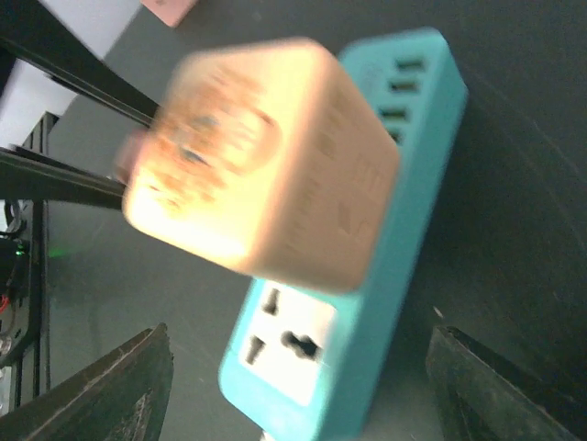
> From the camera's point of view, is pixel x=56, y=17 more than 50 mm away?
yes
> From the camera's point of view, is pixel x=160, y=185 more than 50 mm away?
yes
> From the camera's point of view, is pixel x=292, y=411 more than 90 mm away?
yes
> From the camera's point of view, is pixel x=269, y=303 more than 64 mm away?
yes
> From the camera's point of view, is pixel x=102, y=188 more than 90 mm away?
yes
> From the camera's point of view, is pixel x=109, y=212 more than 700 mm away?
no
